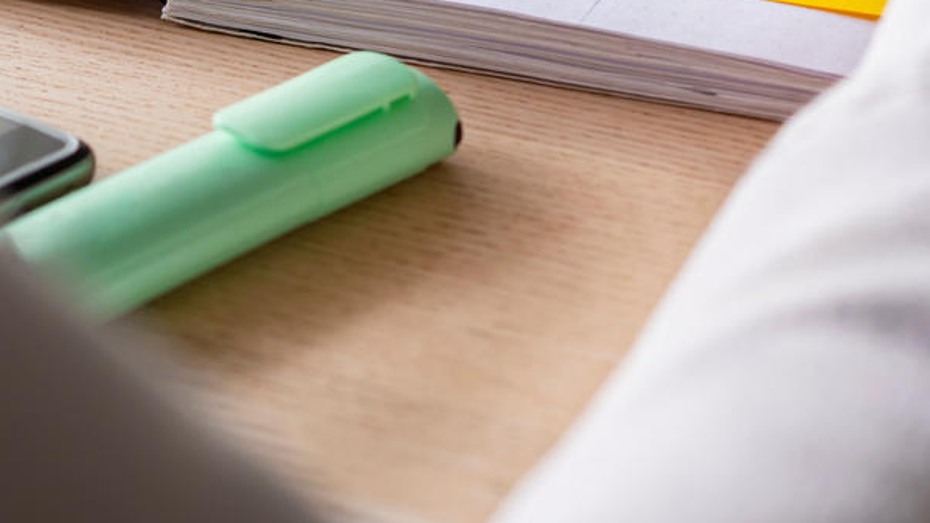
the green highlighter marker measured width ... 0.9 in
the green highlighter marker camera range ... 17.3 in
